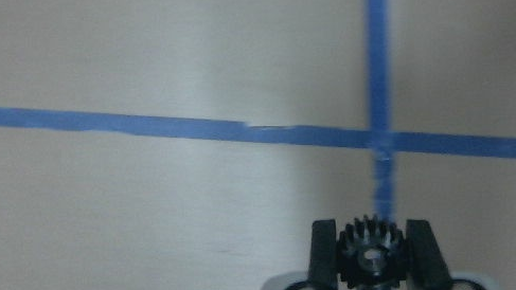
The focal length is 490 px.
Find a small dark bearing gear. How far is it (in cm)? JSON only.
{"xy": [370, 248], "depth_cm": 13.9}
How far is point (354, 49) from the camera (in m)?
0.221
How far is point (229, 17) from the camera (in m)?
0.224
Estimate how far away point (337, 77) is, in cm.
22.5
